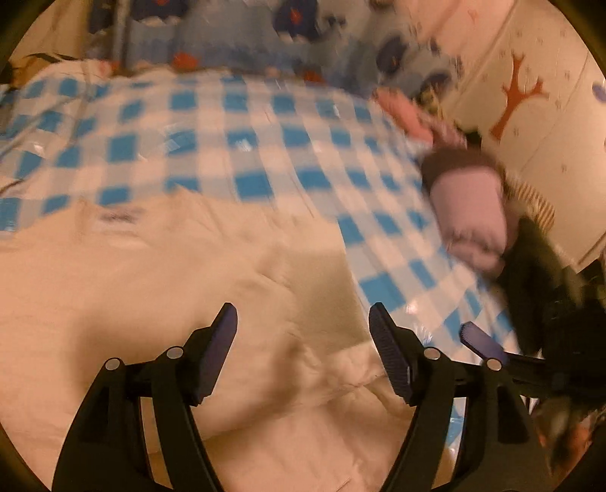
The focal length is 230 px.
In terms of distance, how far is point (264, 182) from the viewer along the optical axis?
35.9cm

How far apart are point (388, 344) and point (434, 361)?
0.081 ft

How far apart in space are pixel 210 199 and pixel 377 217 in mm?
282

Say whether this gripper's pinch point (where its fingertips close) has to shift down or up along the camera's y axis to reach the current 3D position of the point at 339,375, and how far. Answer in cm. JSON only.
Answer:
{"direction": "down", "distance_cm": 7.6}

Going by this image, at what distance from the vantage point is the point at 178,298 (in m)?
0.192

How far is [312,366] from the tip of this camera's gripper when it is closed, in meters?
0.082

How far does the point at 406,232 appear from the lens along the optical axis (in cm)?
41.1

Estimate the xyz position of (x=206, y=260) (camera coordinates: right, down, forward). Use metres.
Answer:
(-0.098, 0.015, 0.227)

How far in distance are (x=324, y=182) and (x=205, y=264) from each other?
0.261m

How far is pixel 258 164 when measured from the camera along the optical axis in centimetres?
37.5

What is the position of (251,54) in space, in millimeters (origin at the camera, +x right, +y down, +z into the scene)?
(-164, -625, 551)

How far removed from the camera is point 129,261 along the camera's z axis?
194 mm

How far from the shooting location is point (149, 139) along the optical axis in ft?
1.010

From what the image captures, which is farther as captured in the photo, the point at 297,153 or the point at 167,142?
the point at 297,153

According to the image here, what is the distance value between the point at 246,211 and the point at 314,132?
27.7 cm

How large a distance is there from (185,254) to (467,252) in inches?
20.90

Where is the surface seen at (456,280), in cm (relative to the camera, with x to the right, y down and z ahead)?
(29.3, 6.4, 36.7)

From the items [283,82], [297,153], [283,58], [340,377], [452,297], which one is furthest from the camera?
[283,58]

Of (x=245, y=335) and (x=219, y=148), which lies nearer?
(x=245, y=335)

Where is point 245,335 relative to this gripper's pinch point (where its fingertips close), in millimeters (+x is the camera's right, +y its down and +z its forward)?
(-48, 44, 58)

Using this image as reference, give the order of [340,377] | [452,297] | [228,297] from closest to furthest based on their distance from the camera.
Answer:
[340,377] < [228,297] < [452,297]

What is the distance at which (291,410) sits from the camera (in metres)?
0.152

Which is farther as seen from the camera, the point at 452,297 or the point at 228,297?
the point at 452,297

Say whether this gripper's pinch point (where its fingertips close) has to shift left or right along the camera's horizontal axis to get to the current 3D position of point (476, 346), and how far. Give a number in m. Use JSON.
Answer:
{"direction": "right", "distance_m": 0.132}

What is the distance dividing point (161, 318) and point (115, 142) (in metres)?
0.332

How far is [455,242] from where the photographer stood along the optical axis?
432mm

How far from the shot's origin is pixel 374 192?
0.447 m
